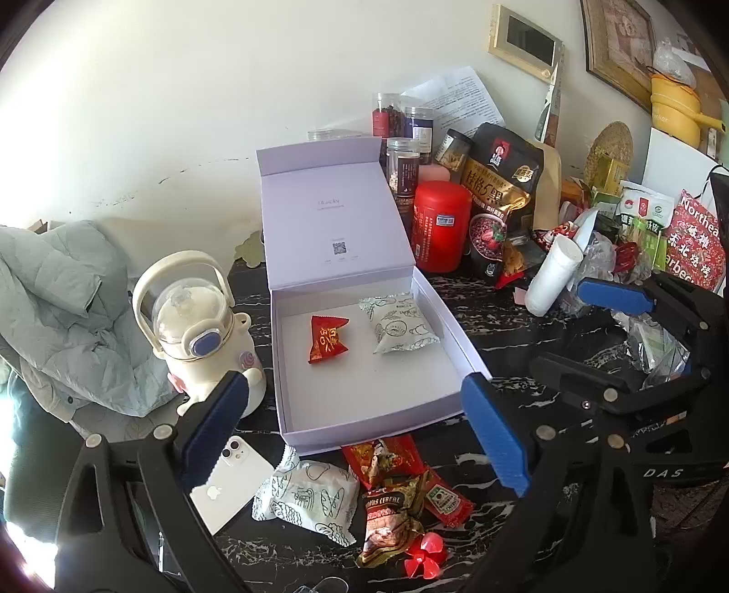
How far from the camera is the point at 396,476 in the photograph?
231mm

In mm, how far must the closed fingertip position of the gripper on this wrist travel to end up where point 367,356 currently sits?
239

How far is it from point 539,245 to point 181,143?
31.62 inches

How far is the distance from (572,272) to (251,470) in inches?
19.61

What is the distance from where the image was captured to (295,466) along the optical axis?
225 millimetres

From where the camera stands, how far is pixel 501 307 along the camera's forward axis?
432 mm

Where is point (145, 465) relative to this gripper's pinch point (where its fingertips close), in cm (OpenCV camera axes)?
(-5.7, 1.2, -8.2)

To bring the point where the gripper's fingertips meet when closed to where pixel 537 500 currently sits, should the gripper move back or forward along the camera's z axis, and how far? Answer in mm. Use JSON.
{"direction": "back", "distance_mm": 90}

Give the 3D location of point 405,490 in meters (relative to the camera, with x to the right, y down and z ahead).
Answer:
(0.042, 0.165, 0.189)

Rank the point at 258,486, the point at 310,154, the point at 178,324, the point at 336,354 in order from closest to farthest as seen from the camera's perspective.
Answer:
the point at 178,324 → the point at 258,486 → the point at 336,354 → the point at 310,154

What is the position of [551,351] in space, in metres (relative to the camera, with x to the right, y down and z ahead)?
(0.303, 0.091, 0.350)

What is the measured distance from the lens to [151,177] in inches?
20.80

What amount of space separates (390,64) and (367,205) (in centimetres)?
33.7

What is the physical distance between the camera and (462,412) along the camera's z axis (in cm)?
29.3

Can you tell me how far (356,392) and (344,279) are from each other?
0.167 metres

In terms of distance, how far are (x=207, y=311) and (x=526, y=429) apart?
235 millimetres

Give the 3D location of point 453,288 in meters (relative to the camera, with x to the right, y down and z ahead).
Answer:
(0.171, -0.008, 0.474)

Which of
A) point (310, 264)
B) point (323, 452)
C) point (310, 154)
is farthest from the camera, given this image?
point (310, 154)

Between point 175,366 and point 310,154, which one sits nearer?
point 175,366

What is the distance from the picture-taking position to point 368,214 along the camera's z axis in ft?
1.466

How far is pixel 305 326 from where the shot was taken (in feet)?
1.343

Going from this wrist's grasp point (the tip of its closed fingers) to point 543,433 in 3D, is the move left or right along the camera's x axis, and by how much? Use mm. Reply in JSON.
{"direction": "right", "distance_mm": 58}

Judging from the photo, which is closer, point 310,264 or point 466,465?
point 466,465

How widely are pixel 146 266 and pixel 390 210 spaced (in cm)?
73.6

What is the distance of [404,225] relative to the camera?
1.637 ft

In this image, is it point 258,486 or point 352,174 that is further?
point 352,174

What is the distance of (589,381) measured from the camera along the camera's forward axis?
8.7 centimetres
